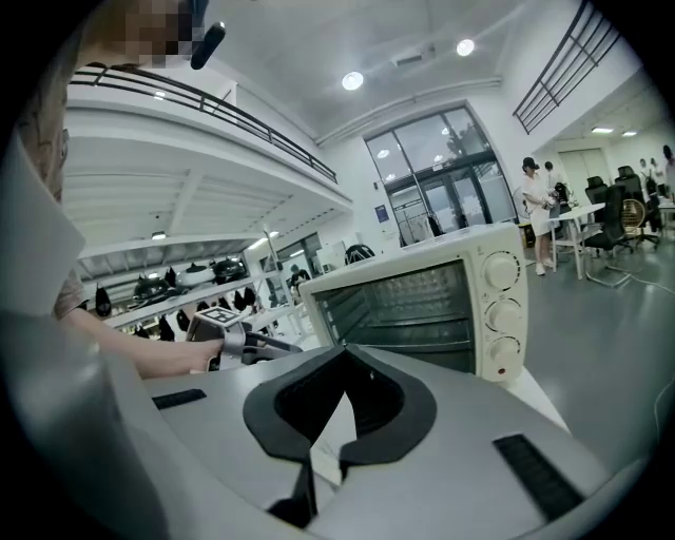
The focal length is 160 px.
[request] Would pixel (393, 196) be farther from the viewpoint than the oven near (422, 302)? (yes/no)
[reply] Yes
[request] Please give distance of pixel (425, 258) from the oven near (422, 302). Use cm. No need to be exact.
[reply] Approximately 30 cm
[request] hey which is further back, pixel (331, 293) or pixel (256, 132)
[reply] Pixel (256, 132)
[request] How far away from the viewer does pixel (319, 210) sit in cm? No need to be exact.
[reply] Approximately 414 cm
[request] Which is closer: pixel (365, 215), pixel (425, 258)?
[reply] Pixel (425, 258)
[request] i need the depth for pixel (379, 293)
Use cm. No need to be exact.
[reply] Approximately 54 cm
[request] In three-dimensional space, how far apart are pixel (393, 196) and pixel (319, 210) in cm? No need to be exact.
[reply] Approximately 204 cm
